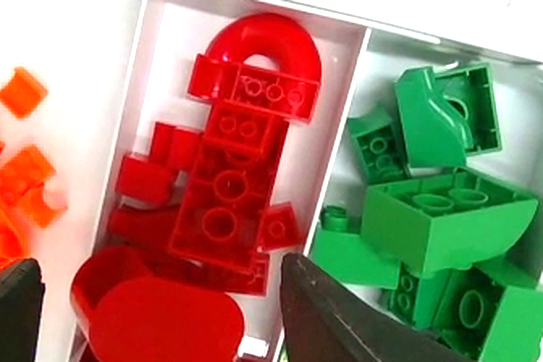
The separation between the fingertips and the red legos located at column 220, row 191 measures 10 cm.
